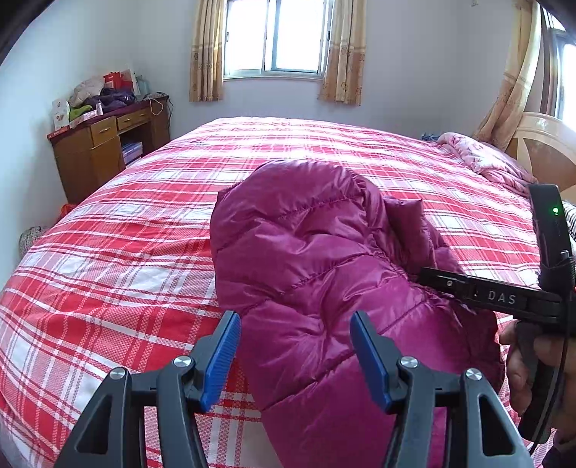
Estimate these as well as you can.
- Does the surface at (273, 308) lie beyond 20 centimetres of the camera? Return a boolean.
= False
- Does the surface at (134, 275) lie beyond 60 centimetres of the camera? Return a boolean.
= False
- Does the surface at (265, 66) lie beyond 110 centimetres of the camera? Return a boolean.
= True
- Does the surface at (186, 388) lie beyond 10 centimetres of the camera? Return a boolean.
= False
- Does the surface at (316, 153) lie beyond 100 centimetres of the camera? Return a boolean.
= False
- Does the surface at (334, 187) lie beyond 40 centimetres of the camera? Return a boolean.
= False
